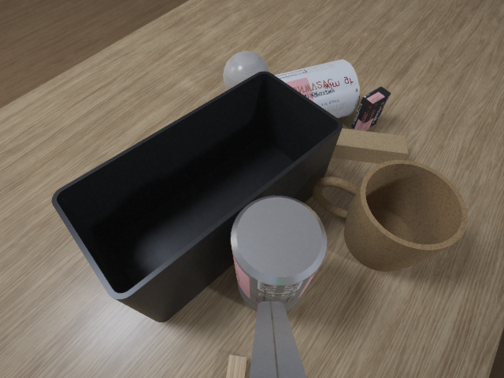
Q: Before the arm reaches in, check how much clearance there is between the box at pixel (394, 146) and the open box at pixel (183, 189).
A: roughly 4 centimeters
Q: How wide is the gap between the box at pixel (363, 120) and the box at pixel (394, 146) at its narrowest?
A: roughly 2 centimeters
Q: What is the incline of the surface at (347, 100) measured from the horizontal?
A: roughly 70°
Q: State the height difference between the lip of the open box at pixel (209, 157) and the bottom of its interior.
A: roughly 10 centimeters
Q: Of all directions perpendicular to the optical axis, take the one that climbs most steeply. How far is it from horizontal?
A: roughly 32°
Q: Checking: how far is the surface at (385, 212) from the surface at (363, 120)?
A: roughly 13 centimeters
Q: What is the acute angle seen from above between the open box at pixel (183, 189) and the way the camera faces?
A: roughly 48°
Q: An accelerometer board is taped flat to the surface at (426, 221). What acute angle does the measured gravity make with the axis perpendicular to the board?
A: roughly 84°
